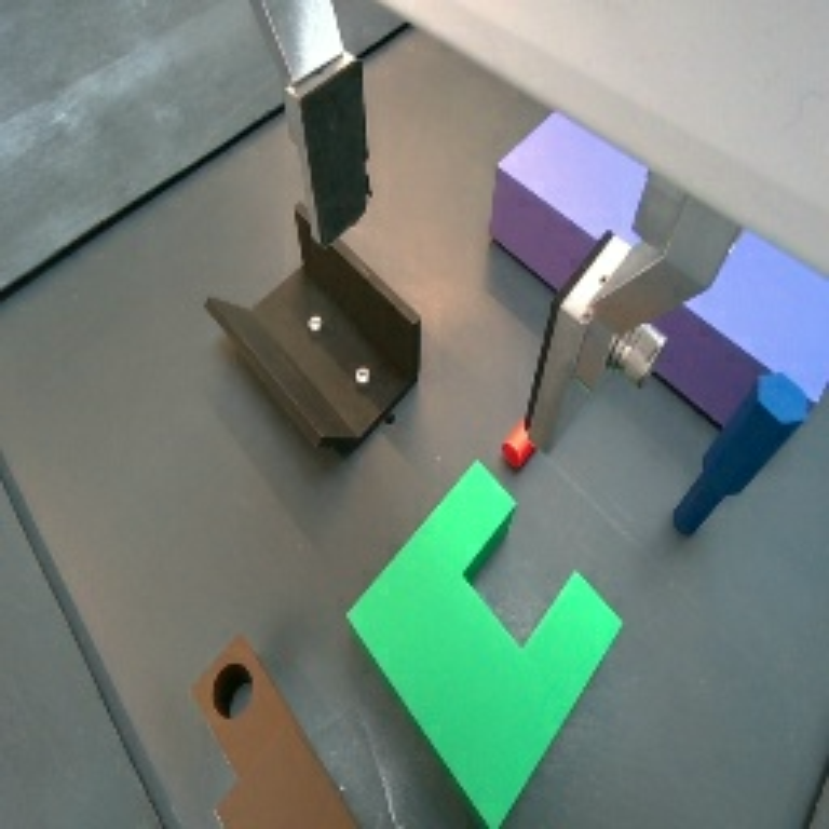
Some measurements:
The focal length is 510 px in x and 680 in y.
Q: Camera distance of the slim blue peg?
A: Around 22.5 centimeters.
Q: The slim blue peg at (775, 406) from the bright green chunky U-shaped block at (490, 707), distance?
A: Around 16.6 centimeters.
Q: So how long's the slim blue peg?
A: Around 9.6 centimeters.
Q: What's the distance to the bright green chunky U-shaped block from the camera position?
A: Around 23.7 centimeters.
